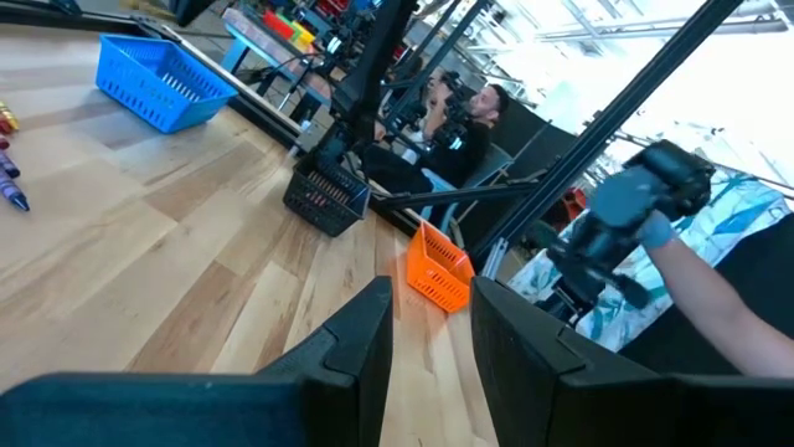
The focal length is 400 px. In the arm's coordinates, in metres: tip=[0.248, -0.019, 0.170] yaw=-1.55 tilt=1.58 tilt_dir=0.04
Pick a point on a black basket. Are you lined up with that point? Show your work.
Black basket: at (326, 196)
Going straight down, the gripper lands: below the picture
Gap right in the picture: about -0.037 m
Gap up in the picture: about 0.413 m
Picture right, in the arm's axes = (cos(yaw), sin(yaw)) = (cos(-1.55), sin(-1.55)) = (0.021, -1.000)
Picture up, in the arm's axes = (-sin(yaw), cos(yaw)) = (1.000, 0.021)
Move = gap right * picture right + gap up * picture up = -0.037 * (0.021, -1.000) + 0.413 * (1.000, 0.021) = (0.412, 0.046) m
Goal = tip + move = (0.248, -0.019) + (0.412, 0.046) = (0.660, 0.027) m
Distance to move = sqrt(0.412^2 + 0.046^2) = 0.415 m
Lined up (within 0.02 m)? 0.415 >= 0.02, so no
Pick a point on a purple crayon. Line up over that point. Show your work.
Purple crayon: at (20, 205)
Going straight down, the gripper lands: below the picture
Gap right in the picture: about -0.201 m
Gap up in the picture: about 0.161 m
Picture right, in the arm's axes = (cos(yaw), sin(yaw)) = (cos(-1.55), sin(-1.55)) = (0.021, -1.000)
Picture up, in the arm's axes = (-sin(yaw), cos(yaw)) = (1.000, 0.021)
Move = gap right * picture right + gap up * picture up = -0.201 * (0.021, -1.000) + 0.161 * (1.000, 0.021) = (0.157, 0.204) m
Goal = tip + move = (0.248, -0.019) + (0.157, 0.204) = (0.405, 0.185) m
Distance to move = sqrt(0.157^2 + 0.204^2) = 0.257 m
Lined up before the move (within 0.02 m)? 0.257 >= 0.02, so no
